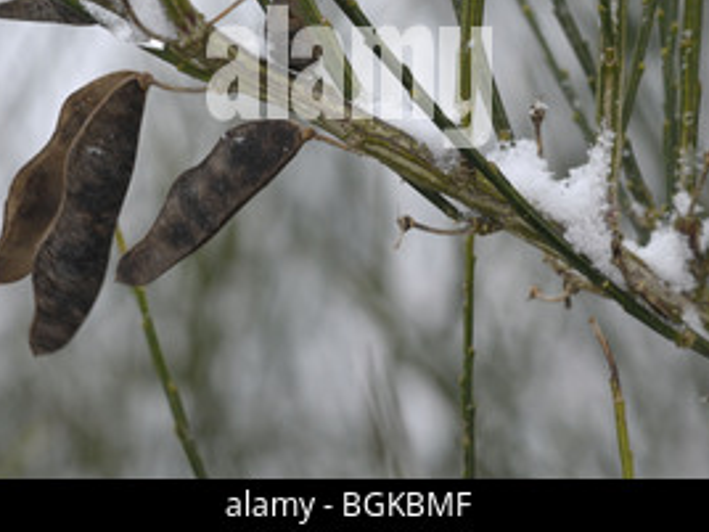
Prompt: Give me a length estimate for the dark brown pod located at 85,215. Answer in centimetres. Leave out the unit.
Response: 3.8

